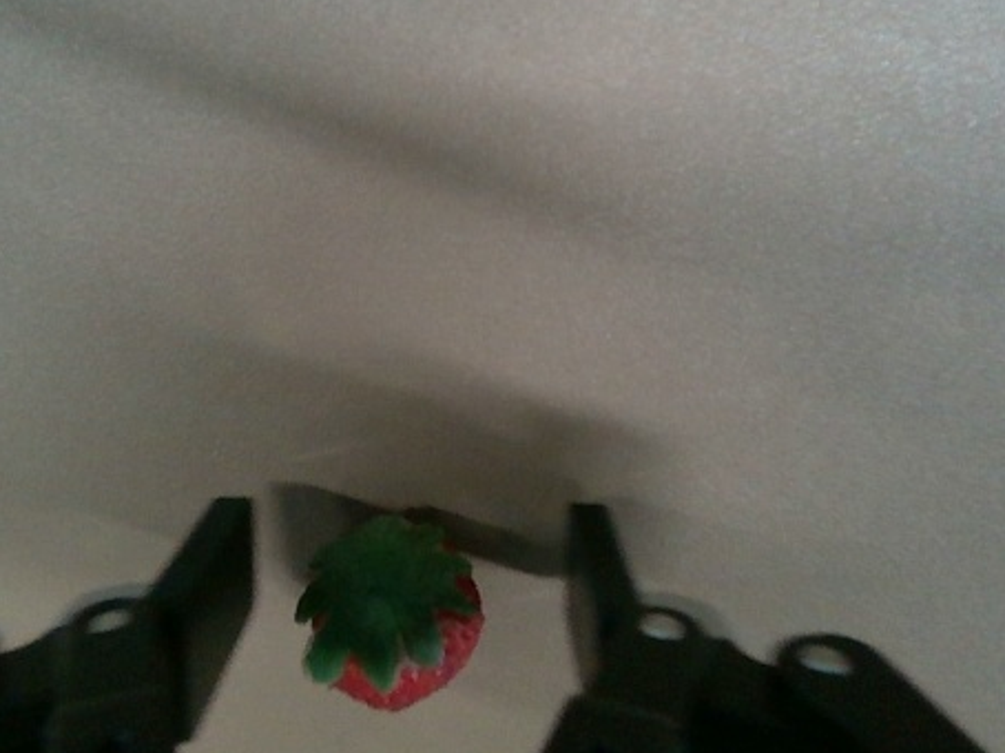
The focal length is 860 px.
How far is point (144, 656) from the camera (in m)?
0.10
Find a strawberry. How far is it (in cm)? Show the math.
Position in the image: (390, 601)
Endpoints: (362, 700), (420, 526)
Size in the image = √((420 - 362)² + (700 - 526)²) = 183 px
Physical size ≈ 3.0 cm
Distance = focal length × physical size / size in the image = 860 × 3.0 / 183 = 14.1 cm
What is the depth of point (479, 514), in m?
0.16
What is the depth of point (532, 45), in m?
0.13
